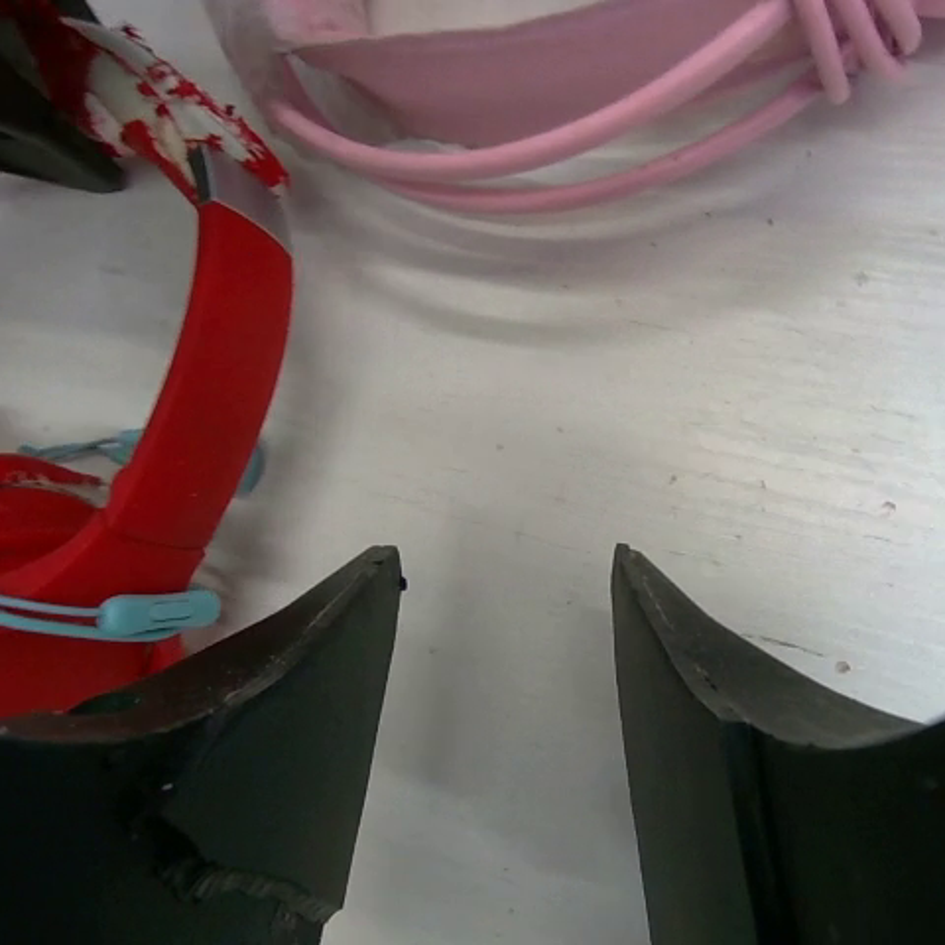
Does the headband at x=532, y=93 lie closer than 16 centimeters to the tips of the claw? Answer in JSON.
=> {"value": true}
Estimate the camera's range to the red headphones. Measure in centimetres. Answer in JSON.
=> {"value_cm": 14.7}
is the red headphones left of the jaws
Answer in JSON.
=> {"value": true}
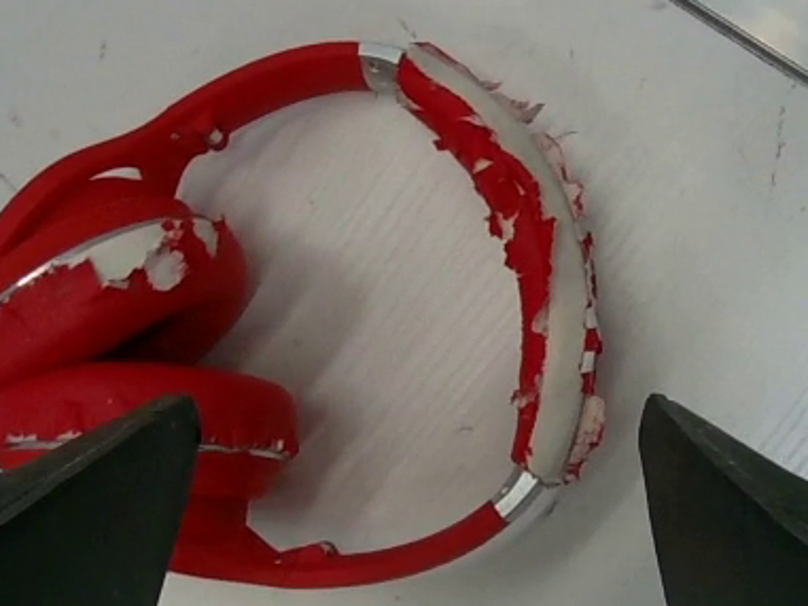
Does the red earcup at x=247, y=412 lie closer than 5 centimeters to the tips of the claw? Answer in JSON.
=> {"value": false}
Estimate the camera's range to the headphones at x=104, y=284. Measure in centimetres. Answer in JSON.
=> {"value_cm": 21.9}
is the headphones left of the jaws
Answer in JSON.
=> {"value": true}
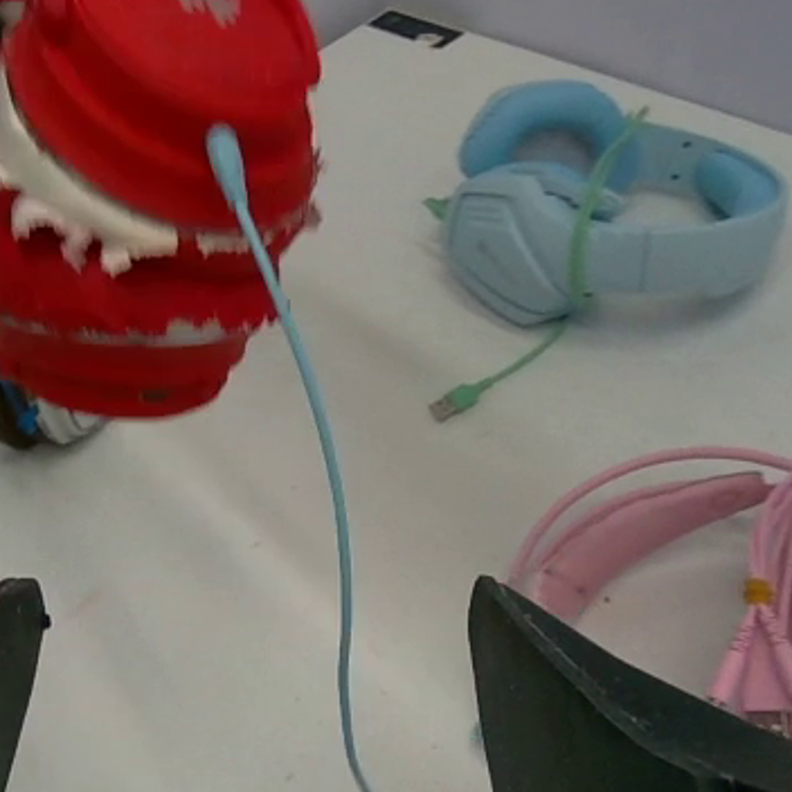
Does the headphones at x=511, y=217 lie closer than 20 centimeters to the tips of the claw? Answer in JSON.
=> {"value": false}
